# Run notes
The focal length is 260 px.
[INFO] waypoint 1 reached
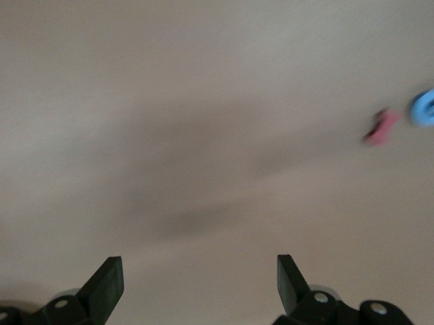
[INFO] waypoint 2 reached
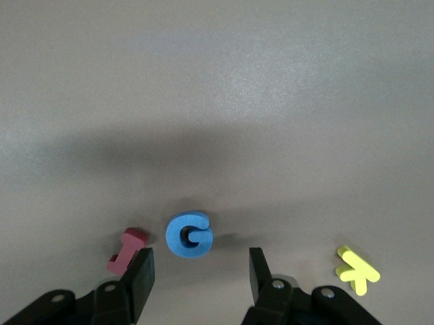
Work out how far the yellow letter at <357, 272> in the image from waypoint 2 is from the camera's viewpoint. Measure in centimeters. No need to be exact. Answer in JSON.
{"value_cm": 18}
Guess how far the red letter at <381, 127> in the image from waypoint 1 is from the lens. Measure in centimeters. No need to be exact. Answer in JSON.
{"value_cm": 26}
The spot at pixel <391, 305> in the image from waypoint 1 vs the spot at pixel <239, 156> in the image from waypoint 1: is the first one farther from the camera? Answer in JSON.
{"value": false}
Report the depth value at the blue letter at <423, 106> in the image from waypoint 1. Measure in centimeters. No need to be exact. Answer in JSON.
{"value_cm": 24}
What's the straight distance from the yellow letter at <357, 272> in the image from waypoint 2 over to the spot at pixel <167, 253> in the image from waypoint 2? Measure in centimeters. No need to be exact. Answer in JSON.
{"value_cm": 13}
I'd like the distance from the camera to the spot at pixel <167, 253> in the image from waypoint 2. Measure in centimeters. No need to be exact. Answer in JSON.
{"value_cm": 19}
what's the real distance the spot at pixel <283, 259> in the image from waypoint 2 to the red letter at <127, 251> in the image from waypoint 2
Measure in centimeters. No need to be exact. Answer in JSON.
{"value_cm": 11}
